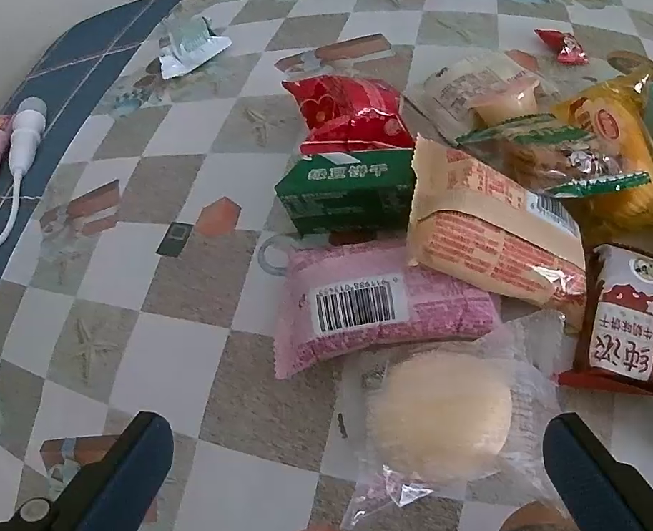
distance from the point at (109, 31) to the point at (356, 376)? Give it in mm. 585
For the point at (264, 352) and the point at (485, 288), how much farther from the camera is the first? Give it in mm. 47
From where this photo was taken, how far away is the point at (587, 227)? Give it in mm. 194
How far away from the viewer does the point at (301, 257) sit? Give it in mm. 205
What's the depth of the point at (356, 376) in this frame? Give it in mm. 203
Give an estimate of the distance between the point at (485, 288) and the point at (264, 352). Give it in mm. 114
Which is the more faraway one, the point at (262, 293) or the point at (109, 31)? point at (109, 31)
